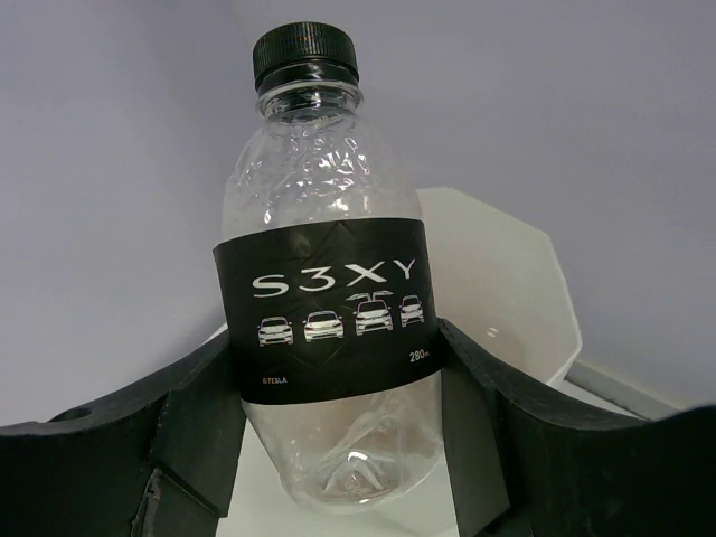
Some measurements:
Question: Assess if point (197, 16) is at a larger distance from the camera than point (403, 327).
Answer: Yes

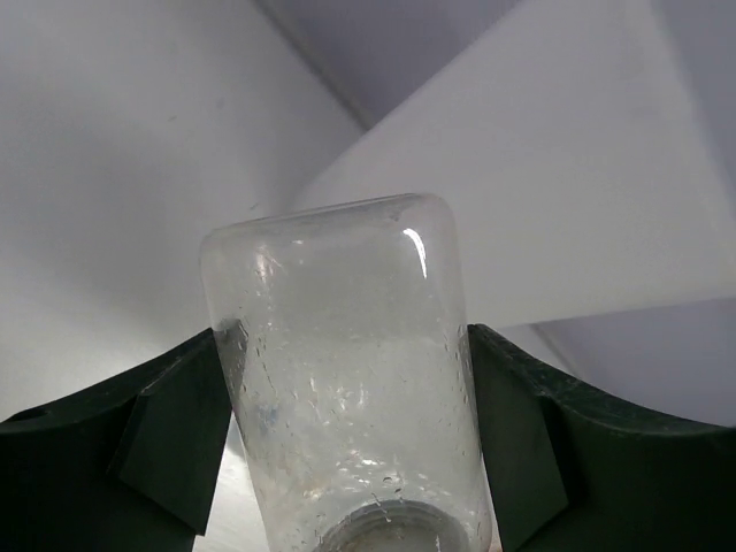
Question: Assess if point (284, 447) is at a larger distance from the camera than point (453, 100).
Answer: No

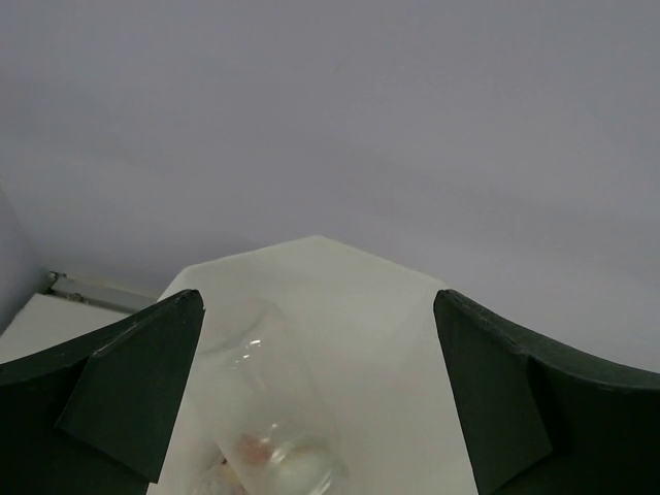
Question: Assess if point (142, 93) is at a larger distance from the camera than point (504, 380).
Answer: Yes

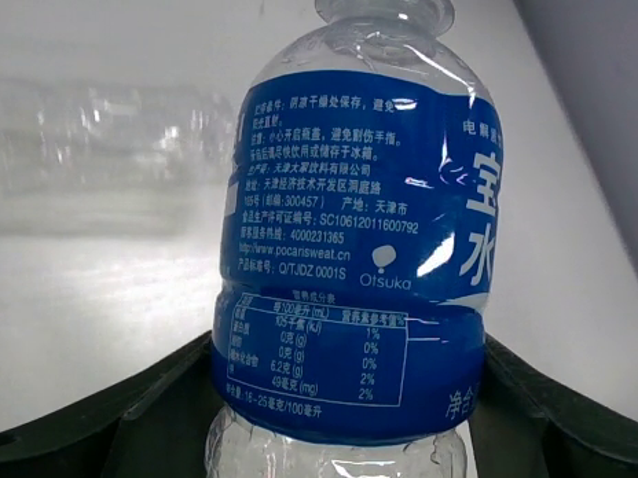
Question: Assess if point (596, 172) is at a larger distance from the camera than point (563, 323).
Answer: Yes

